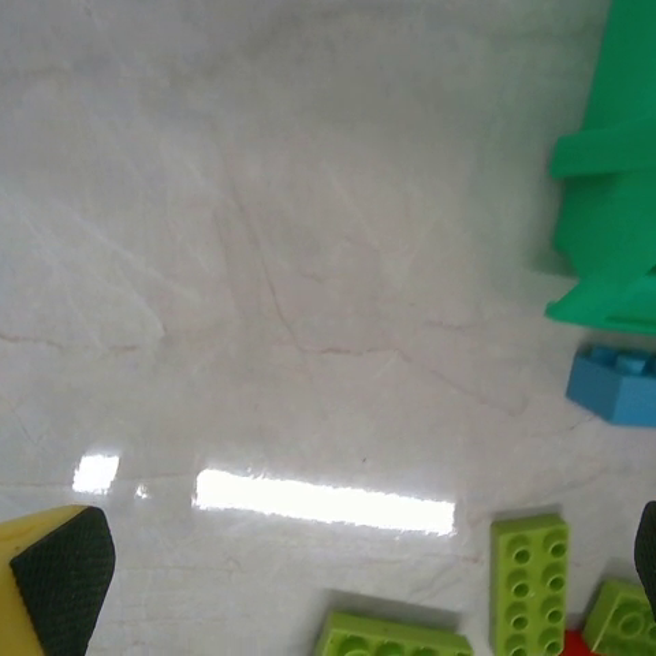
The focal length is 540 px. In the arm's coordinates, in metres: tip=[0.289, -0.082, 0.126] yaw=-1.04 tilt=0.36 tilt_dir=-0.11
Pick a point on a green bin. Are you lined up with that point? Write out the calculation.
Green bin: at (651, 164)
Spot straight below the gripper: (306, 375)
Error right in the image: about 0.090 m
Error up in the image: about 0.070 m
Image right, in the arm's axes = (cos(yaw), sin(yaw)) = (cos(-1.04), sin(-1.04)) = (0.506, -0.862)
Image up, in the arm's axes = (-sin(yaw), cos(yaw)) = (0.862, 0.506)
Move = error right * image right + error up * image up = 0.090 * (0.506, -0.862) + 0.070 * (0.862, 0.506) = (0.106, -0.042) m
Target = tip + move = (0.289, -0.082) + (0.106, -0.042) = (0.395, -0.124) m
Distance to move = sqrt(0.106^2 + (-0.042)^2) = 0.114 m
Lined up (within 0.02 m)? 0.114 >= 0.02, so no
